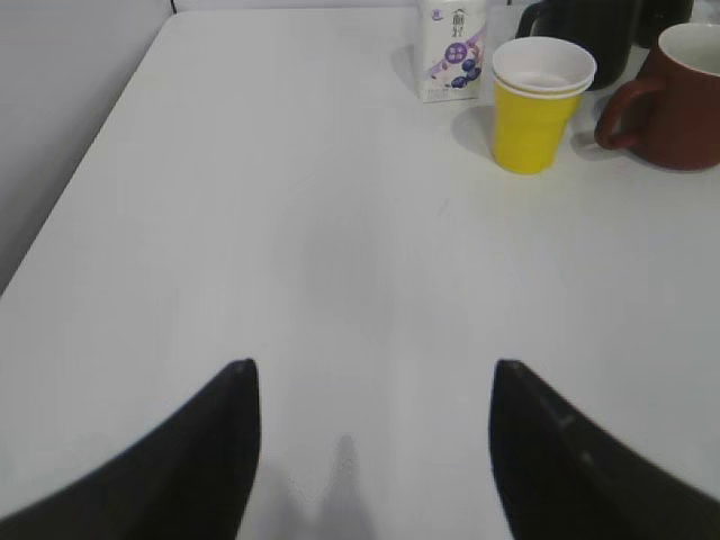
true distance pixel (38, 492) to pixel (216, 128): 31 cm
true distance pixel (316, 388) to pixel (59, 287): 20 cm
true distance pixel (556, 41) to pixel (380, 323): 24 cm
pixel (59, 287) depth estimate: 38 cm
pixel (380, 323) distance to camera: 35 cm
